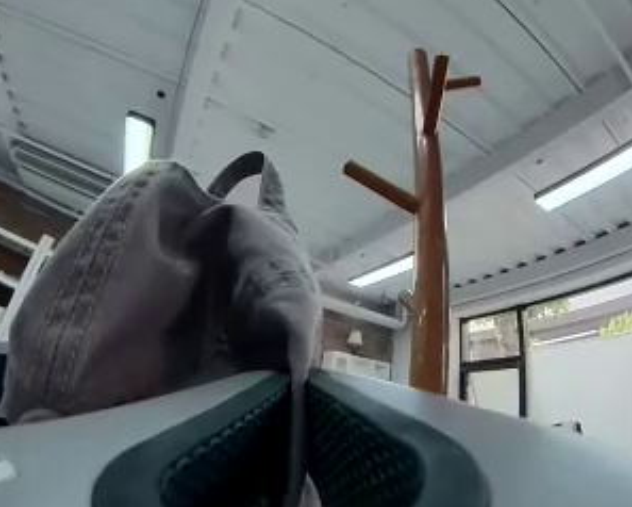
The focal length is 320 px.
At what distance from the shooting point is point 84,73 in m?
1.850

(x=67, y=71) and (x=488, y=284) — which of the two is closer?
(x=67, y=71)

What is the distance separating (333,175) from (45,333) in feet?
8.352

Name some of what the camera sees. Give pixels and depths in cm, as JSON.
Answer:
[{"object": "cap", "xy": [158, 284], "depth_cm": 12.7}]

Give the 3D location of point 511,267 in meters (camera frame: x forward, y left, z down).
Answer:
(3.563, -2.340, 0.203)

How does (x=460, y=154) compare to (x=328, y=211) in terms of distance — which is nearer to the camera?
(x=460, y=154)

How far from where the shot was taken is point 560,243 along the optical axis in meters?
2.938

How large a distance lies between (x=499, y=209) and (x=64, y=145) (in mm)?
4289

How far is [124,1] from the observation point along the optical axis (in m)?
1.351

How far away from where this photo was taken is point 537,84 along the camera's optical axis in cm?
149.3

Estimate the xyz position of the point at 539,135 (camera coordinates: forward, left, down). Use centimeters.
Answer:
(169.7, -139.7, -69.9)

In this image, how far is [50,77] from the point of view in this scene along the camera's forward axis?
6.185 ft

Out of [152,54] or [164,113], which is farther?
[164,113]

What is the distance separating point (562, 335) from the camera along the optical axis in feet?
10.335

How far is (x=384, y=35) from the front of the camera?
4.707ft

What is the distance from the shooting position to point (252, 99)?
6.368 ft

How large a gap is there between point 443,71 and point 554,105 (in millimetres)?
1941

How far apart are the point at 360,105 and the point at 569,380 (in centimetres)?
353.7
